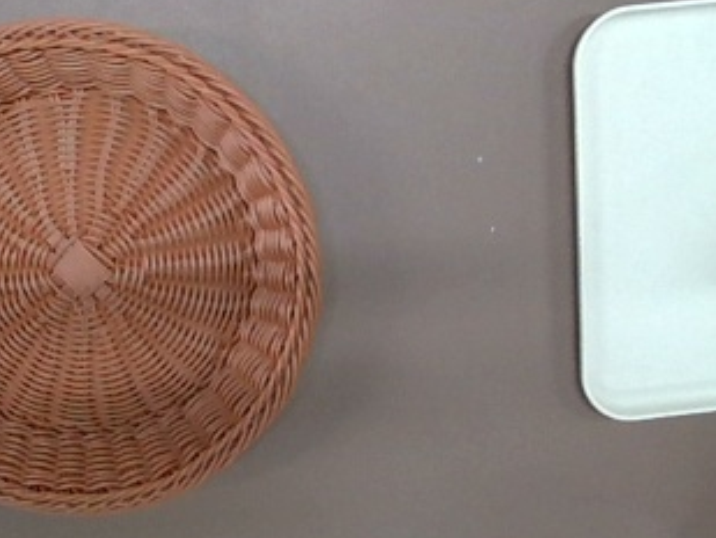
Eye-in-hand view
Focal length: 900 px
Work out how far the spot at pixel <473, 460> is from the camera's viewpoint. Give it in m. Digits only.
0.63

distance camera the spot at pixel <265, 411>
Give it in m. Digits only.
0.54

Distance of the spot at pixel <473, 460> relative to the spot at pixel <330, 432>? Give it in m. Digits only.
0.10

